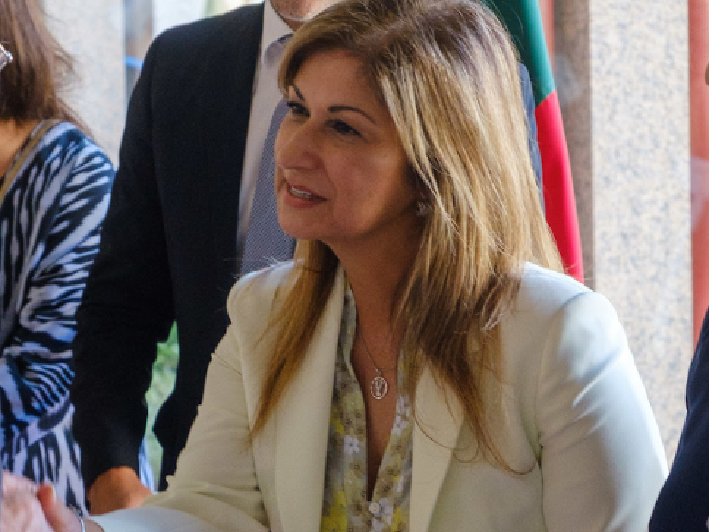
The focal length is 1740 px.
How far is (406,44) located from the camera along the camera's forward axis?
6.77ft

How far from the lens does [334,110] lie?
2.07m

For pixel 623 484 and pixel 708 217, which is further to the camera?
pixel 708 217

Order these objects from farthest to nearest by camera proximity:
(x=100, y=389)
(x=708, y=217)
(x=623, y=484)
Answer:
(x=708, y=217)
(x=100, y=389)
(x=623, y=484)

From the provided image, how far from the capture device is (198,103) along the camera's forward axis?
2659 millimetres

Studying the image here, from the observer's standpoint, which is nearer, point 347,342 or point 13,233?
point 347,342

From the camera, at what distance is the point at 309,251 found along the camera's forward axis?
2223 millimetres

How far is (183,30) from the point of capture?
109 inches

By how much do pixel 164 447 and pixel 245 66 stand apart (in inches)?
24.4

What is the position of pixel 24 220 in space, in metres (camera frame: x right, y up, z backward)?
(-0.53, 0.07, -2.78)

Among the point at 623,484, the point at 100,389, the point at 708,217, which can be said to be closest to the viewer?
the point at 623,484

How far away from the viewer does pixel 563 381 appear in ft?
6.37

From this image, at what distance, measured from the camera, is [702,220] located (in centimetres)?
368

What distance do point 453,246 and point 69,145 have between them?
996mm

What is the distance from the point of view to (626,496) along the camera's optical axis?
75.5 inches

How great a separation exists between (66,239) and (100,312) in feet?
0.46

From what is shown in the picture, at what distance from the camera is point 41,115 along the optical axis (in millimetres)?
2864

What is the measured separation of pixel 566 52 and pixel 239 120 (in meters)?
1.24

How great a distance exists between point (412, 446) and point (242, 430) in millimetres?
323

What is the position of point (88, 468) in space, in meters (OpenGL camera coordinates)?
(-0.41, -0.31, -2.69)

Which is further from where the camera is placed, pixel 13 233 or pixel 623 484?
pixel 13 233

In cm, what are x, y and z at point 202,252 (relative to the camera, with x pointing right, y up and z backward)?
(-23, 2, -263)

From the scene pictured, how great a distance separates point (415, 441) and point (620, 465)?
0.23 meters
